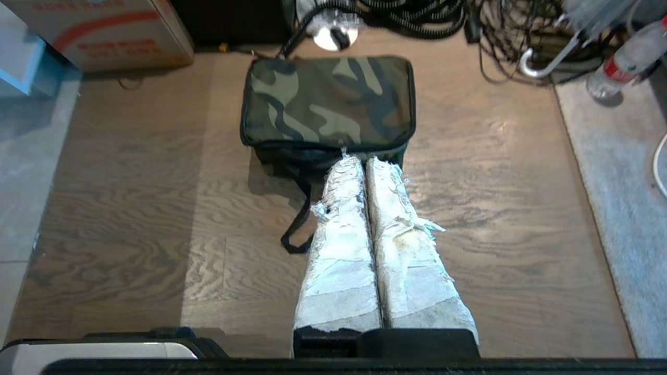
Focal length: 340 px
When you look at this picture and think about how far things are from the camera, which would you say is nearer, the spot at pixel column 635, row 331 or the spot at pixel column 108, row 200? spot at pixel column 635, row 331
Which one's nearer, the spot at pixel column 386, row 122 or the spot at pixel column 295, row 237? spot at pixel column 386, row 122
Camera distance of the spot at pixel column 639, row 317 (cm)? 63.0
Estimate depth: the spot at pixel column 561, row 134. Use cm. 74.6
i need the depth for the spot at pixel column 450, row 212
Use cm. 70.4
